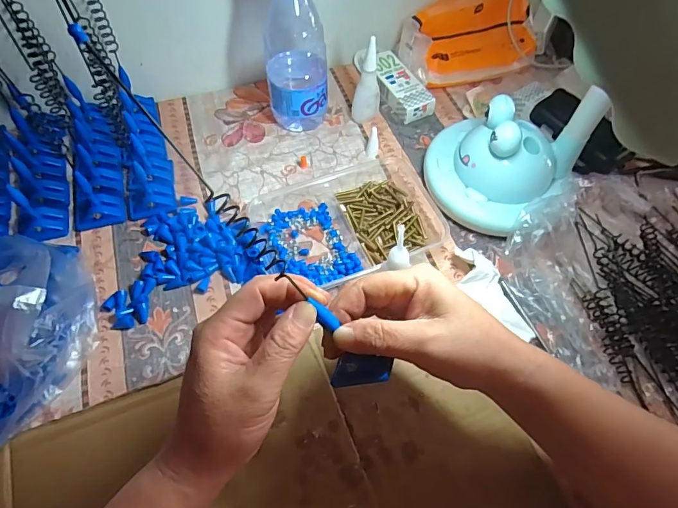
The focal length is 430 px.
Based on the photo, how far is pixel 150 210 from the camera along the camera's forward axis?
43.1 centimetres

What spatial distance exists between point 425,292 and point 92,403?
0.894 feet

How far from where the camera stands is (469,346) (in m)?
0.241

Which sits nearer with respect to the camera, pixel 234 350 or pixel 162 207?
pixel 234 350

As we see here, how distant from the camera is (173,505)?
22.1 cm

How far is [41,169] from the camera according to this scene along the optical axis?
44.8 cm

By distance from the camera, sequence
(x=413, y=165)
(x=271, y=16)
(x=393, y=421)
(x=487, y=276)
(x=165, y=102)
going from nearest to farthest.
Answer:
(x=393, y=421) → (x=487, y=276) → (x=271, y=16) → (x=413, y=165) → (x=165, y=102)

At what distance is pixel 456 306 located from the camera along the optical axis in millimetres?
251

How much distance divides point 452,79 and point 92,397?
1.711ft

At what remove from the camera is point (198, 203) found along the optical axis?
44.1 centimetres

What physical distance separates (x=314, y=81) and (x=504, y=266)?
0.273m

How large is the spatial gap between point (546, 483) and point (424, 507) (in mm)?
92

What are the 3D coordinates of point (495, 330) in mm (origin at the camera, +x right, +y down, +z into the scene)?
(91, 44, 253)

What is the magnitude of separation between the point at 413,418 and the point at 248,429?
16.1 cm

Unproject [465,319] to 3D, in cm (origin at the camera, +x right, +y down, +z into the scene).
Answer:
(7.2, 3.8, 24.8)

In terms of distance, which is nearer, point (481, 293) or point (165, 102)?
point (481, 293)

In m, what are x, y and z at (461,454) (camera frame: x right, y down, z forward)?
(0.092, 0.149, 0.324)

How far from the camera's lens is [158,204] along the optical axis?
43.6 centimetres

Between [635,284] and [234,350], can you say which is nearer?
[234,350]

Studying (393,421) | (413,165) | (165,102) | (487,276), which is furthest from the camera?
(165,102)

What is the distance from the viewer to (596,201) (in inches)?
17.76

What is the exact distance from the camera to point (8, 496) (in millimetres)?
302

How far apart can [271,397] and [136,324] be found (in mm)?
202
